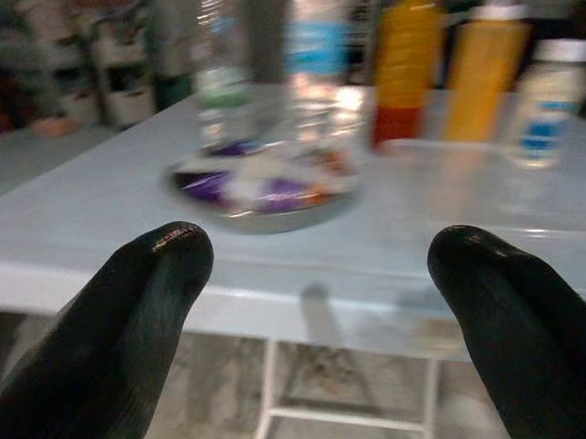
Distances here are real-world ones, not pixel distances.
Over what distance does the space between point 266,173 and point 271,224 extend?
0.049m

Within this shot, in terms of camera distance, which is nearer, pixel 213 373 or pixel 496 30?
pixel 496 30

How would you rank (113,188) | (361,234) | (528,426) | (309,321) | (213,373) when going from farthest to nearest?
(213,373) > (113,188) > (361,234) > (309,321) > (528,426)

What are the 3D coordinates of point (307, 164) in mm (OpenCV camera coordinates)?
(13, -48, 330)

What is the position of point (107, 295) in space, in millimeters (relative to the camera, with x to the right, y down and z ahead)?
(-32, 13, 64)

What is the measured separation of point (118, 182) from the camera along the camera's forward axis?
0.378 meters

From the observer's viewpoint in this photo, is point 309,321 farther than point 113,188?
No

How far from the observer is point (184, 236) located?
0.089 metres

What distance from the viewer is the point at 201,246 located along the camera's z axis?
0.318 ft

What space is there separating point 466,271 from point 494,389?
25 mm

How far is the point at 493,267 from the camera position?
0.076 metres

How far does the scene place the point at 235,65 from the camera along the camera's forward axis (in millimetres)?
427

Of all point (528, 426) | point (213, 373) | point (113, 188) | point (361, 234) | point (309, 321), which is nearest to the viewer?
point (528, 426)

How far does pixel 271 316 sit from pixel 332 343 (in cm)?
4.2

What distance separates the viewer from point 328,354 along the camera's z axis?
3.286ft

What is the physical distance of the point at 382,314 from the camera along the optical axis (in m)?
0.221

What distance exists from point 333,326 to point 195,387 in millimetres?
834

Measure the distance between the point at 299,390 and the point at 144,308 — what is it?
0.948m

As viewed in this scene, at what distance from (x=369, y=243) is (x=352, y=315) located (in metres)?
0.074

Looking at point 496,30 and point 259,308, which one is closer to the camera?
point 259,308

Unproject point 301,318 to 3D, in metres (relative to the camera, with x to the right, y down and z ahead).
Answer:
(0.005, 0.061, 0.229)

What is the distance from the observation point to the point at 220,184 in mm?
308

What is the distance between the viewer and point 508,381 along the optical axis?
72 millimetres
